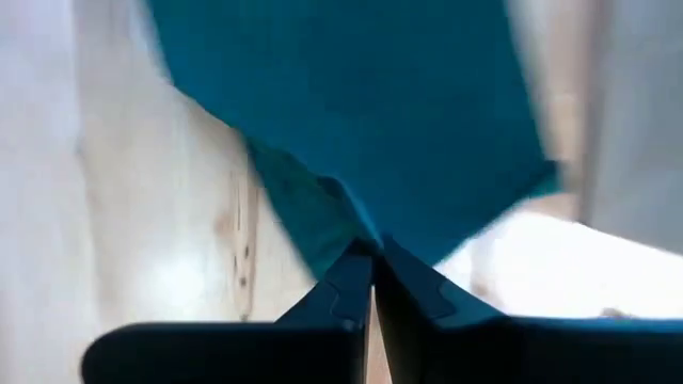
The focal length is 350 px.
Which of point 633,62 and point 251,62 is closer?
point 251,62

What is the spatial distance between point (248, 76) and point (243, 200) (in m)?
0.078

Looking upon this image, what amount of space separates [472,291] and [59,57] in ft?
1.058

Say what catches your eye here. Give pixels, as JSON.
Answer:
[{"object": "towel", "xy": [358, 237]}]

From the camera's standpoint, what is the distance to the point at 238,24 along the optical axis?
8.05 inches

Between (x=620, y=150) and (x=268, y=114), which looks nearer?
(x=268, y=114)

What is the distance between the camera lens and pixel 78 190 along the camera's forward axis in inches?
7.74

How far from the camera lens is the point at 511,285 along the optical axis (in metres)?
0.300

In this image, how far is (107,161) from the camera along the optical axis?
199mm

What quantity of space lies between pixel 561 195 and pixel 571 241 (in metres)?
0.046

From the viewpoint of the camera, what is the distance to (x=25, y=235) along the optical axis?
0.192 m

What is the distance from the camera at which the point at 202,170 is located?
21.5cm

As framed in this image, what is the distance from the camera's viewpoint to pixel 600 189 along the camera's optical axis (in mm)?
288

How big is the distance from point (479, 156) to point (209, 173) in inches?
7.72

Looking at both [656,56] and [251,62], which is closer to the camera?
[251,62]

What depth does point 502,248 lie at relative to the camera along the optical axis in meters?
0.291

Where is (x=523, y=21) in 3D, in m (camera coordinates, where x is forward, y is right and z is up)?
(0.266, 0.141, 0.133)

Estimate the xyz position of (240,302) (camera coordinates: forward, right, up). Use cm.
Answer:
(23.3, -6.8, -7.4)
